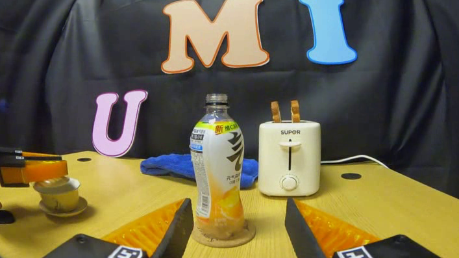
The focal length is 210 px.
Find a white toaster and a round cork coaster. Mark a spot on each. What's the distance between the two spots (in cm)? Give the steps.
White toaster: at (288, 139), depth ≈ 36.5 cm
Round cork coaster: at (242, 236), depth ≈ 22.9 cm
Gap in the image plane ≈ 15.4 cm
Depth gap = 36.5 - 22.9 = 13.6 cm
Total distance = sqrt(gap in the image plane^2 + depth gap^2) = sqrt(15.4^2 + 13.6^2) = 20.5 cm
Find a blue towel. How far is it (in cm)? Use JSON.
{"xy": [173, 164], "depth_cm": 47.9}
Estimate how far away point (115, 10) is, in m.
0.736
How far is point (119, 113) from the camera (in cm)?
72.3
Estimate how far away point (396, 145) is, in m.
0.531
